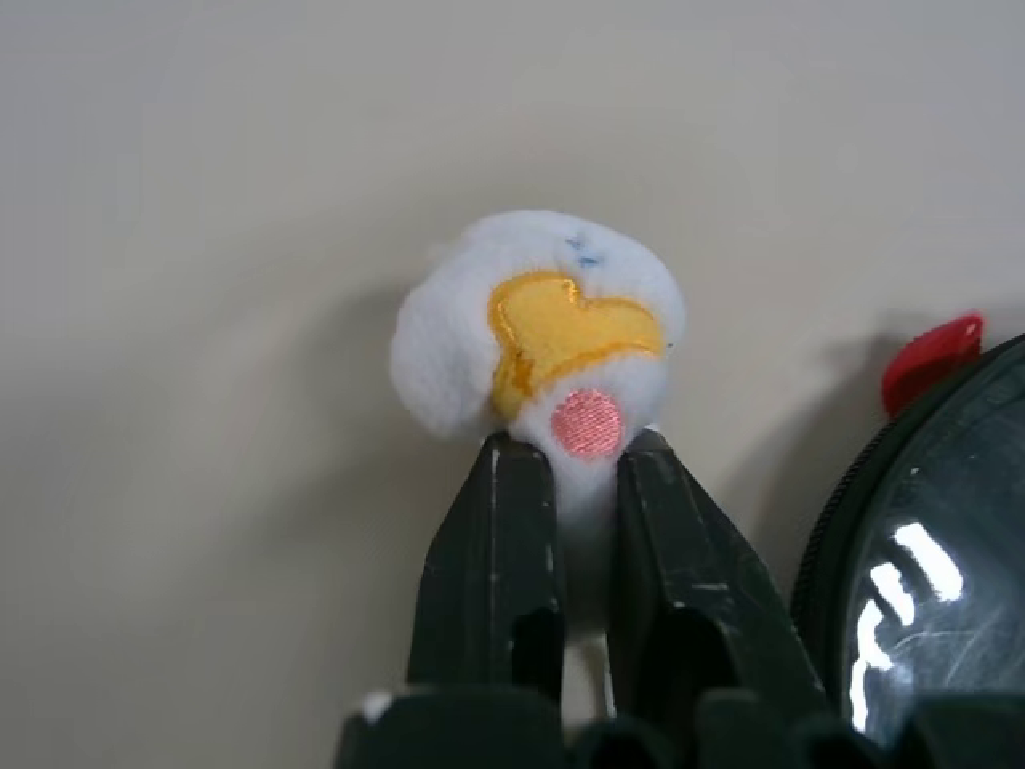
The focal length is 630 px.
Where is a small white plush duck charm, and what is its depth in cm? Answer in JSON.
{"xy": [538, 335], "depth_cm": 8.2}
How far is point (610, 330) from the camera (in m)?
0.083
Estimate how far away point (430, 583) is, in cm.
6.5
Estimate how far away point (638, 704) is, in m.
0.065
